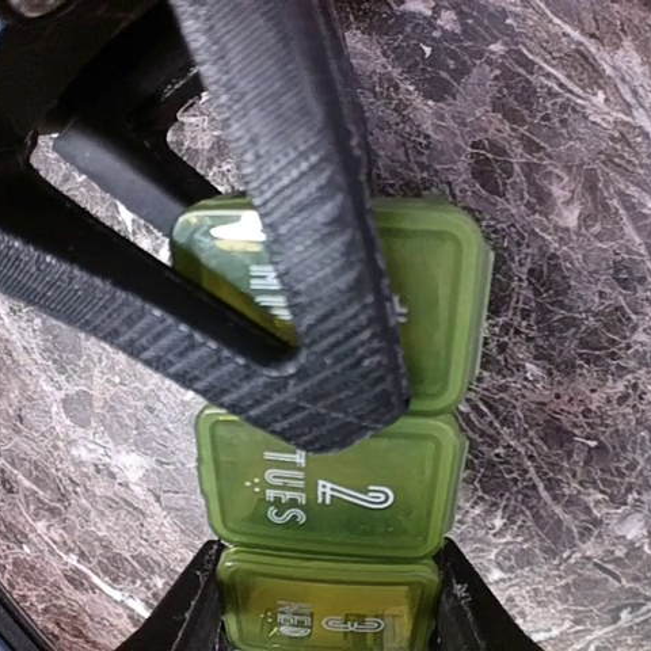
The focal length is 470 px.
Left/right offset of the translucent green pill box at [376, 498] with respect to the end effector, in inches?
It's 0.3 inches to the right.
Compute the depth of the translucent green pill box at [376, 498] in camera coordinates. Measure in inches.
It's 2.8 inches away.
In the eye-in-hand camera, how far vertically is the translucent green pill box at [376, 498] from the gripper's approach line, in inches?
That's 1.2 inches up, gripper frame.
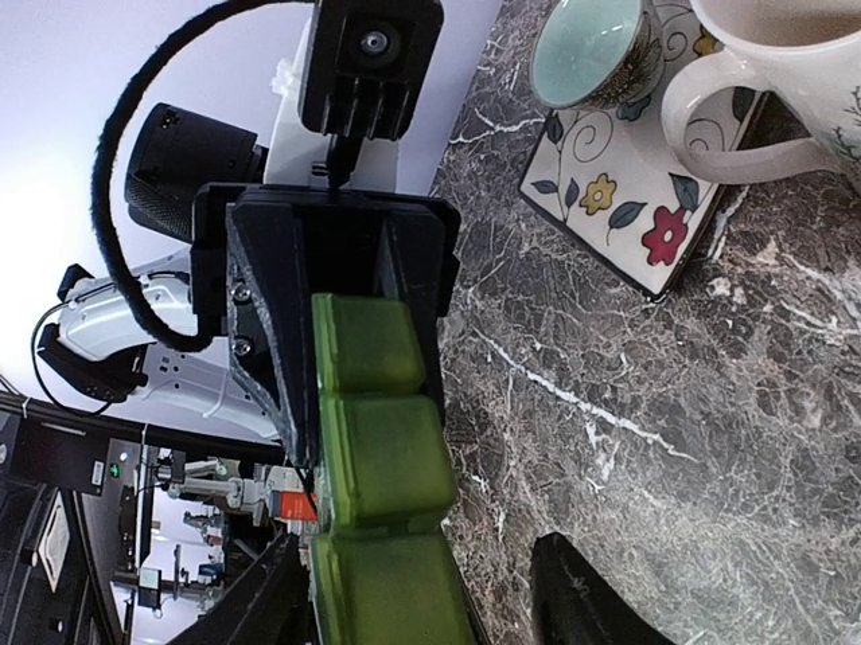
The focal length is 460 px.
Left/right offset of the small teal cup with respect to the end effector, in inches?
It's 5.4 inches to the right.
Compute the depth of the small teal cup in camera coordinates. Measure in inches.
It's 11.4 inches away.
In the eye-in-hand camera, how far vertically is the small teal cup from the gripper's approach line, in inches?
That's 6.0 inches up, gripper frame.
